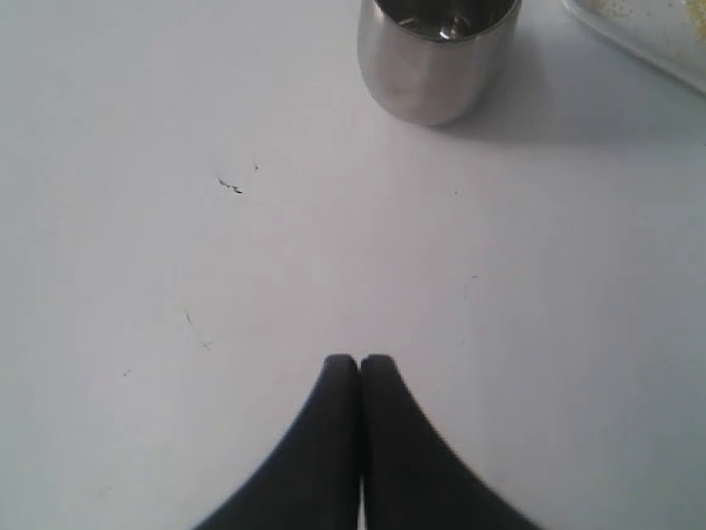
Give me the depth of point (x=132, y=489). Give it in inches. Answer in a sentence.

The image puts point (x=132, y=489) at a depth of 10.3 in.

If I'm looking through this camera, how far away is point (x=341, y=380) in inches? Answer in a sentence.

In camera coordinates, point (x=341, y=380) has a depth of 4.1 in.

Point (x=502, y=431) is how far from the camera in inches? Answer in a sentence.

Along the camera's viewing axis, point (x=502, y=431) is 10.8 in out.

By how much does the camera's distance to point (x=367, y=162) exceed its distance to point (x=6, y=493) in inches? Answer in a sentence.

Relative to point (x=6, y=493), point (x=367, y=162) is further back by 2.4 in.

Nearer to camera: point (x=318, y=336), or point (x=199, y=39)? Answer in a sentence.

Between point (x=318, y=336) and point (x=199, y=39), the one closer to the camera is point (x=318, y=336).

